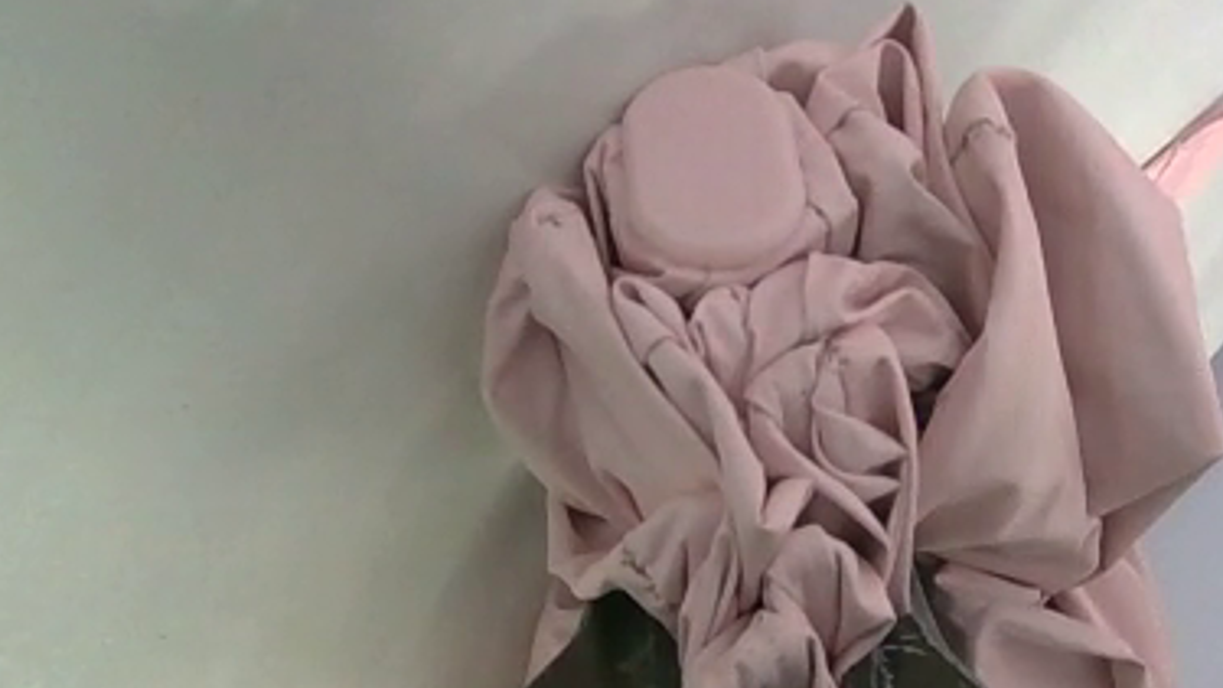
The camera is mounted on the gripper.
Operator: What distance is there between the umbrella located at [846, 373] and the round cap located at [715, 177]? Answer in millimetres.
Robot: ~21 mm
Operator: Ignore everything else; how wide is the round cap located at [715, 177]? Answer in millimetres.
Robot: ~17 mm
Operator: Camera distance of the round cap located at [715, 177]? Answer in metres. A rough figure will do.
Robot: ~0.11 m
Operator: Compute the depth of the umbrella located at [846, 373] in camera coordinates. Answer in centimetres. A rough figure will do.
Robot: ~11 cm
